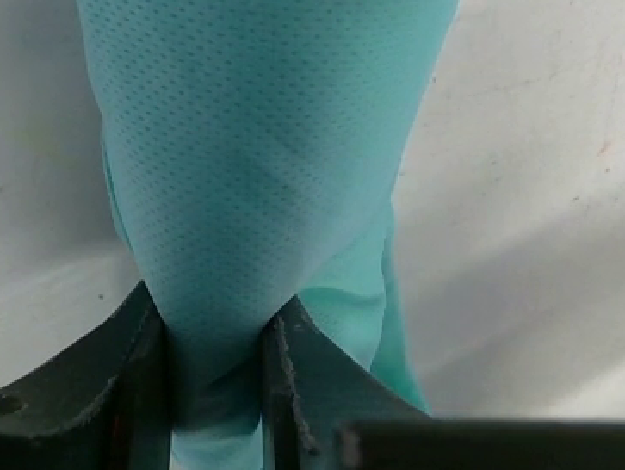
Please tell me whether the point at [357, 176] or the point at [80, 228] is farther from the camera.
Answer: The point at [80, 228]
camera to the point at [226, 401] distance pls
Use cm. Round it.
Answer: 13 centimeters
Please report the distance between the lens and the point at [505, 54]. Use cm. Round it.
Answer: 18 centimeters
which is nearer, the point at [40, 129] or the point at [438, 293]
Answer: The point at [40, 129]
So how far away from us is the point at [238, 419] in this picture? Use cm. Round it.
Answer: 13 centimeters
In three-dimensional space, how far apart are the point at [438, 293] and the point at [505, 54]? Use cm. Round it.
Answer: 8 centimeters
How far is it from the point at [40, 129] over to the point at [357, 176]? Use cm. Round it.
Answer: 7 centimeters
